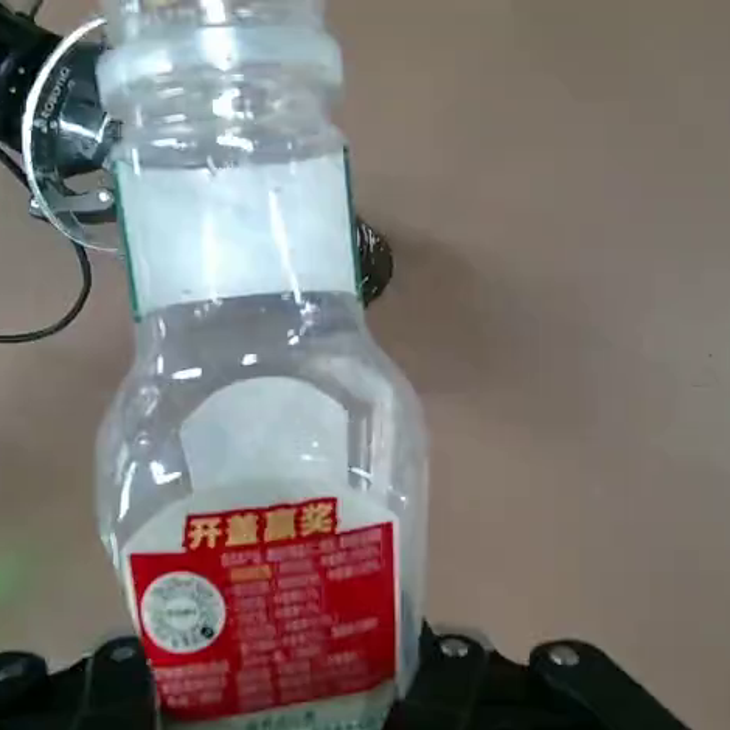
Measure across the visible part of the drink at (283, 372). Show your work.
Real size: about 5.1 cm
Edge pixels: (128, 372), (403, 372)
Apparent size = 403 - 128 = 275 px
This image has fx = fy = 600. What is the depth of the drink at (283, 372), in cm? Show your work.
Depth = focal length * real size / apparent size = 600 * 5.1 / 275 = 11.1 cm
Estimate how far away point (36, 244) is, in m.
0.773
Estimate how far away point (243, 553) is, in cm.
9.5
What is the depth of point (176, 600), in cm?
9.3
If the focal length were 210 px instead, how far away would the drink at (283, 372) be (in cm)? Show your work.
Depth = focal length * real size / apparent size = 210 * 5.1 / 275 = 3.9 cm
